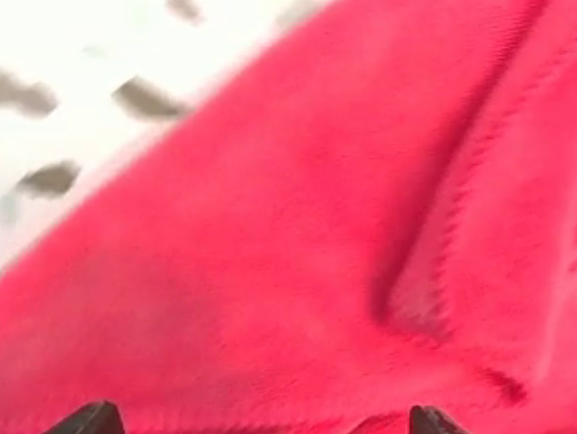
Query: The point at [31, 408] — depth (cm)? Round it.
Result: It's about 19 centimeters away.
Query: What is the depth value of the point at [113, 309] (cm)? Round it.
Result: Maybe 20 centimeters.
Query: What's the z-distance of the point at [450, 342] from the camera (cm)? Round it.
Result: About 21 centimeters.
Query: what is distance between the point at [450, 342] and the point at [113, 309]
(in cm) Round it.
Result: ~9 centimeters
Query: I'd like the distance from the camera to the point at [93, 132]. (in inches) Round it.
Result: 8 inches from the camera.
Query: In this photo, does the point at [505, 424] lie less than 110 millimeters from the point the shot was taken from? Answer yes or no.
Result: no
